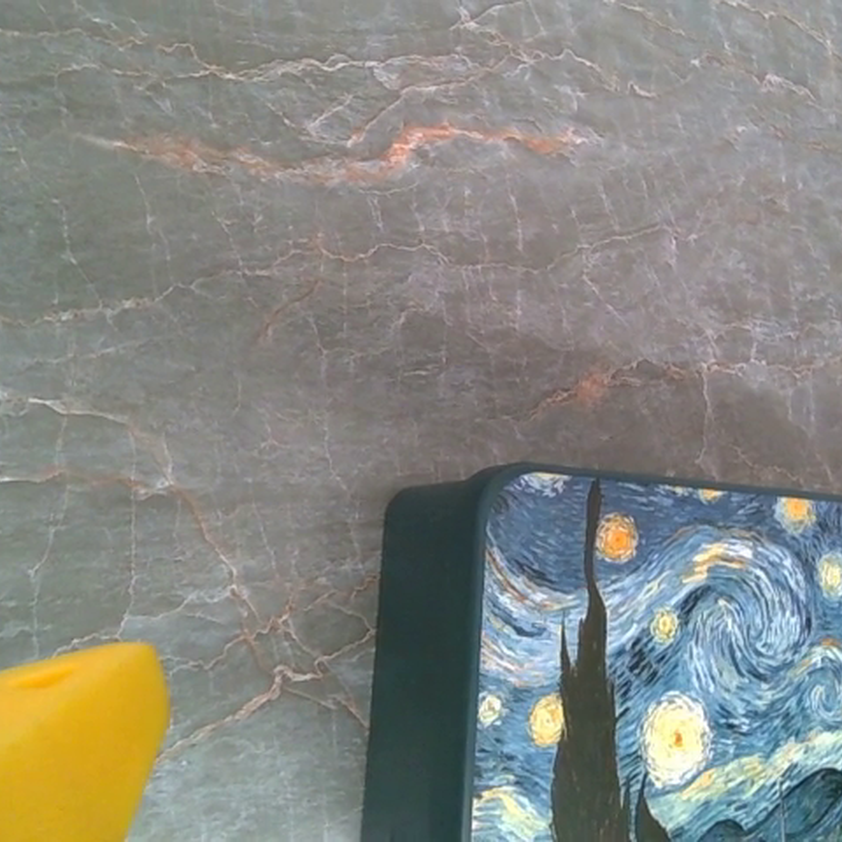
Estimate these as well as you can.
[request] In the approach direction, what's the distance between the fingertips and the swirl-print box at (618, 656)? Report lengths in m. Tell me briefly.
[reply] The gripper's remaining advance to be level with the swirl-print box at (618, 656) is 0.061 m.
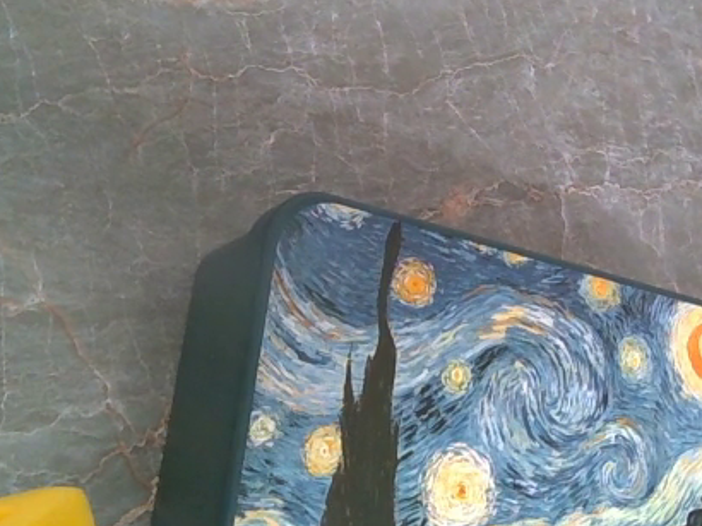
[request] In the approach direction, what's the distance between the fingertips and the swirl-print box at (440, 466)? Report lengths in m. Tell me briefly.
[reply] The gripper's remaining advance to be level with the swirl-print box at (440, 466) is 0.063 m.
